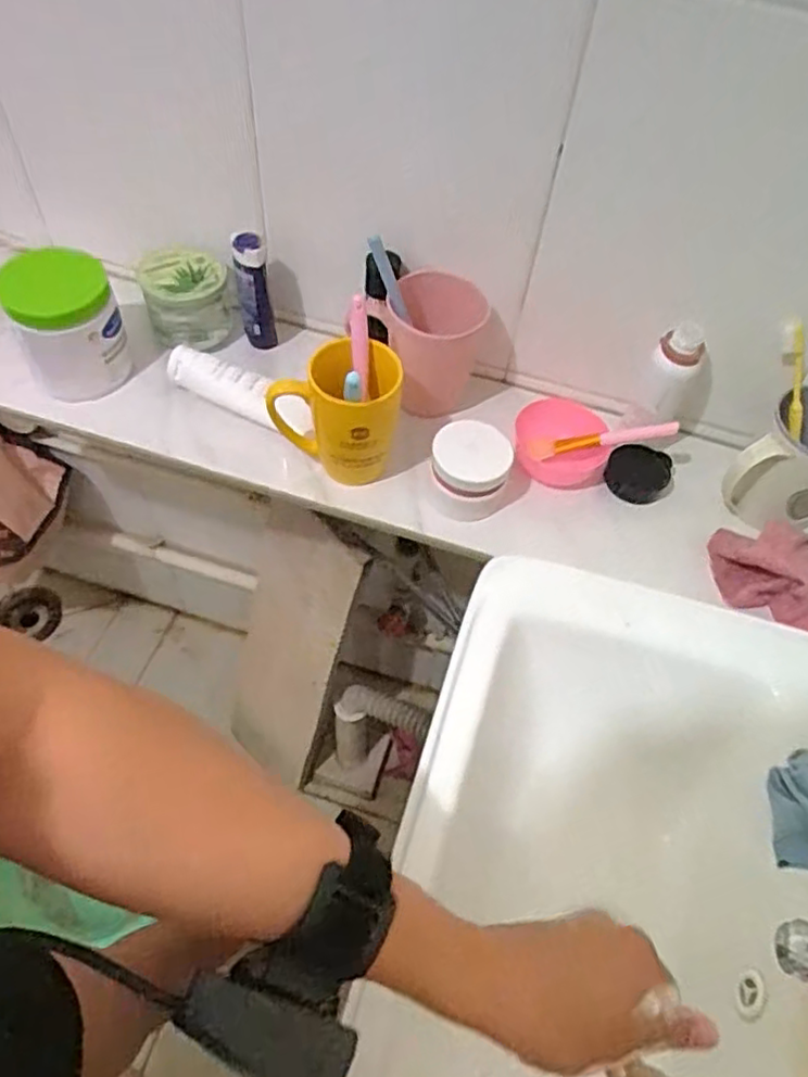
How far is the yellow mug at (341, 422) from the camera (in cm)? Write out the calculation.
Edge pixels: (343, 337), (343, 485)
Physical size ≈ 12.2 cm
Size in the image = 485 − 337 = 148 px
Focal length ≈ 720 px
Depth = focal length × physical size ÷ size in the image = 720 × 12.2 ÷ 148 = 59.4 cm
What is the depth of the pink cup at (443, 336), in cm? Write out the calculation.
Edge pixels: (435, 271), (435, 418)
Physical size ≈ 12.8 cm
Size in the image = 418 − 271 = 147 px
Depth = focal length × physical size ÷ size in the image = 720 × 12.8 ÷ 147 = 62.7 cm
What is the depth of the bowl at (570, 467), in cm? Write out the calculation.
Edge pixels: (515, 452), (608, 452)
Physical size ≈ 8.2 cm
Size in the image = 608 − 515 = 93 px
Depth = focal length × physical size ÷ size in the image = 720 × 8.2 ÷ 93 = 63.5 cm
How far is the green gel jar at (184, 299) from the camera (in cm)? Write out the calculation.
Edge pixels: (184, 248), (184, 346)
Physical size ≈ 9.1 cm
Size in the image = 346 − 248 = 98 px
Depth = focal length × physical size ÷ size in the image = 720 × 9.1 ÷ 98 = 66.9 cm
